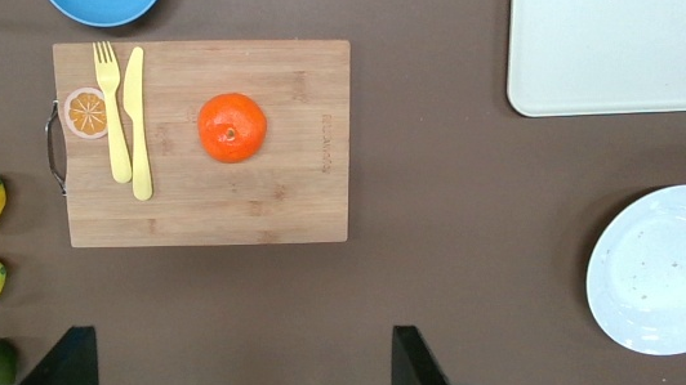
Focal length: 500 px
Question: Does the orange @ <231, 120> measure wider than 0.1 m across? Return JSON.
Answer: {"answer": false}

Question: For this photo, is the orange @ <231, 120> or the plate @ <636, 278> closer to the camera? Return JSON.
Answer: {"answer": "orange"}

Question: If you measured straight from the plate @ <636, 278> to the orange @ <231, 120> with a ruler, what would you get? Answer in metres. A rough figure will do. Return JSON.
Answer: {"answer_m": 0.56}

